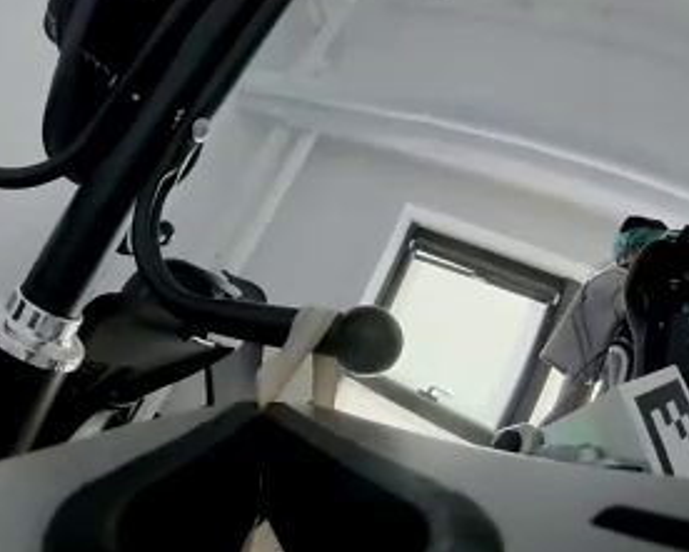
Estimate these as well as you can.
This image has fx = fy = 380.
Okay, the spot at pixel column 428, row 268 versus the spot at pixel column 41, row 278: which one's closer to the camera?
the spot at pixel column 41, row 278
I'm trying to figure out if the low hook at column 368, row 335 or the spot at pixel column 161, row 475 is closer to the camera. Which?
the spot at pixel column 161, row 475
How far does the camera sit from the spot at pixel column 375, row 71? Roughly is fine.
207 centimetres
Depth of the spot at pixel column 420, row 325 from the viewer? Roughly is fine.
213 centimetres
